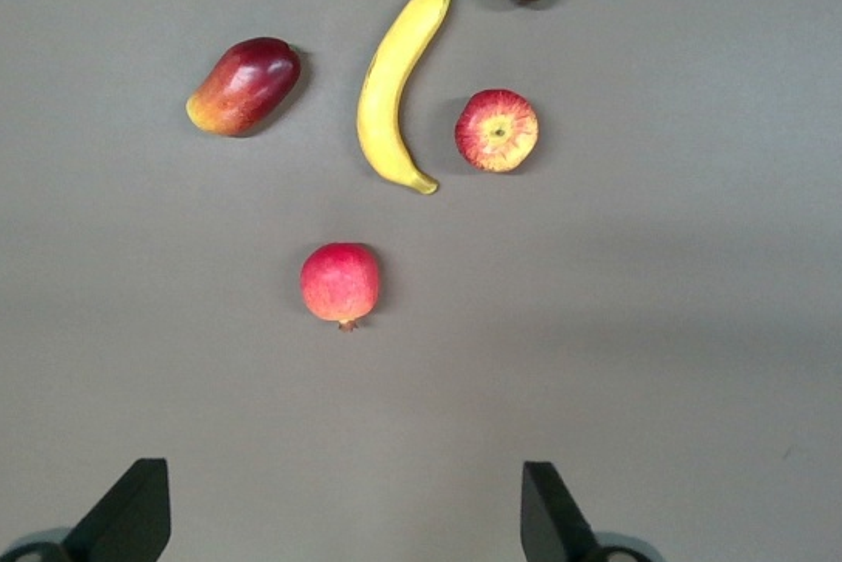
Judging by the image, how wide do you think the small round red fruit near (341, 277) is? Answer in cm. Somewhere near 7.7 centimeters.
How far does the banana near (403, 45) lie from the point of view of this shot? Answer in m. Roughly 0.545 meters from the viewpoint.
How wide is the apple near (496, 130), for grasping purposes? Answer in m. 0.071 meters wide.
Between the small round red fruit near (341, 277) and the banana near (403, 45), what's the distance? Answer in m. 0.220 meters
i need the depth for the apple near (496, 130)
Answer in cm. Depth: 52.3 centimeters.
